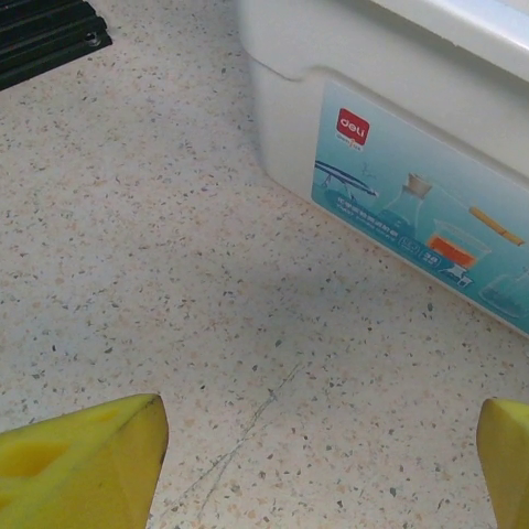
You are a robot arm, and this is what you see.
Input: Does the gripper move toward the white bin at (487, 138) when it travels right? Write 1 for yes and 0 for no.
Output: 1
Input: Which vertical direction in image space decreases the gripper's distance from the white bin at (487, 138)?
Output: up
